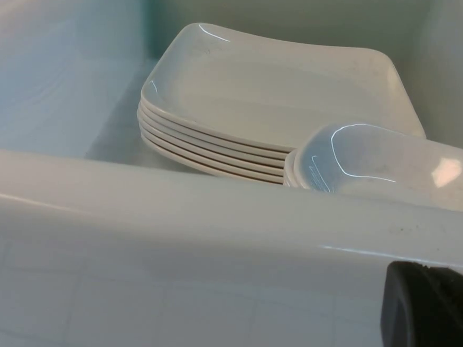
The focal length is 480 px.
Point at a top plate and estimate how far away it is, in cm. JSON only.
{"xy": [254, 89], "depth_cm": 46.7}
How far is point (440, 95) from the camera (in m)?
0.502
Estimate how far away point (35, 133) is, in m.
0.315
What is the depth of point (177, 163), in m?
0.402
